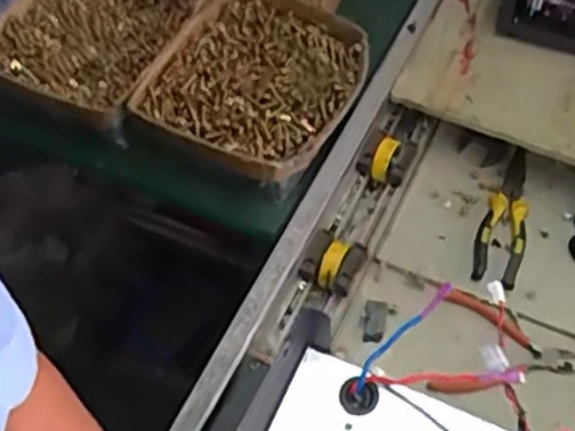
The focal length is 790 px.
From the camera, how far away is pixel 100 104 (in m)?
0.760

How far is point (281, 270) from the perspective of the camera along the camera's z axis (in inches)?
28.00

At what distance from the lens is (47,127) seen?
77.2 centimetres

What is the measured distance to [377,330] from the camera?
29.74 inches

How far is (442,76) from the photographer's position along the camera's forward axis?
83.1 cm

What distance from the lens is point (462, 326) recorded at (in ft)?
2.561

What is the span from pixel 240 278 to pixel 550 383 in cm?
79.0

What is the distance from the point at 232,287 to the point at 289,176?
74.9cm

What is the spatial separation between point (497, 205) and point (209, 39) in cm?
34.3

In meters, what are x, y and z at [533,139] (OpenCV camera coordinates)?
(0.254, -0.080, 0.799)

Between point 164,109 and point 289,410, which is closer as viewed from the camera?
point 289,410

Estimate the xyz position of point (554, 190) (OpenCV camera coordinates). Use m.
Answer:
(0.300, -0.028, 0.862)

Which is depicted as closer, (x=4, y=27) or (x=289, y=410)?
(x=289, y=410)

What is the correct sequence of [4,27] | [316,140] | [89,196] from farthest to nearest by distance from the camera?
1. [89,196]
2. [4,27]
3. [316,140]

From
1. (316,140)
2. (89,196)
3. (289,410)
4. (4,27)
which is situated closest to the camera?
(289,410)

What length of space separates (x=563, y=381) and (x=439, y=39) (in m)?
0.387

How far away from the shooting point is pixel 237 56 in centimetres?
80.9

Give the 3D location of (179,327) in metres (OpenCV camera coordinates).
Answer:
(-0.188, 0.199, 1.424)

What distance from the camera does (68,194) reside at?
148.3 centimetres

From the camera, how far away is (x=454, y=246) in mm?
810

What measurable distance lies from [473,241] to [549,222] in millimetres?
88

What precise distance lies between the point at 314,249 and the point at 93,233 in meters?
0.801

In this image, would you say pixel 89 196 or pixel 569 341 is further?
pixel 89 196
